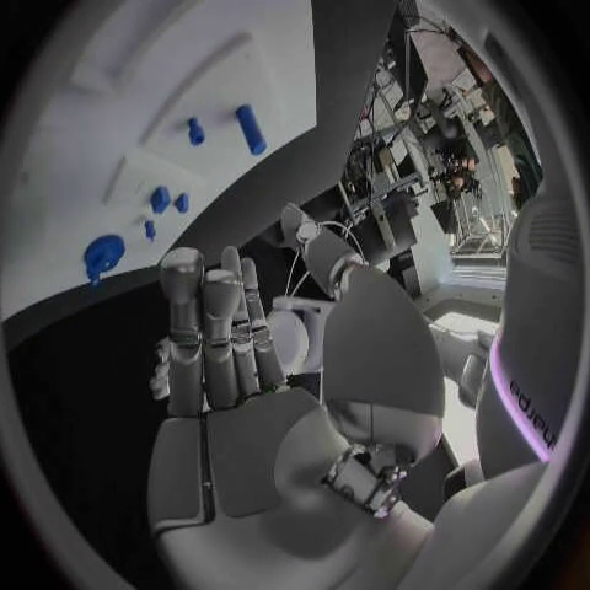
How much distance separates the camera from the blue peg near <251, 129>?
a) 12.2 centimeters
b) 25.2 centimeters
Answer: a
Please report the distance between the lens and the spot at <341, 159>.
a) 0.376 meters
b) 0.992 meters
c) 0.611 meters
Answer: a
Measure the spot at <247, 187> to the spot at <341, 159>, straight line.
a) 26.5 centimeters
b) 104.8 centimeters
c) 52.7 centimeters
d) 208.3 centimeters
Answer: a
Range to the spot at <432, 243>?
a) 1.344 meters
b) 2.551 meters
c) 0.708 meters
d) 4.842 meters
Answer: b
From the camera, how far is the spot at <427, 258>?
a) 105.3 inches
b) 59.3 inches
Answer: a
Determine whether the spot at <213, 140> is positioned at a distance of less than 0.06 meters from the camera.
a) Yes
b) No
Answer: b
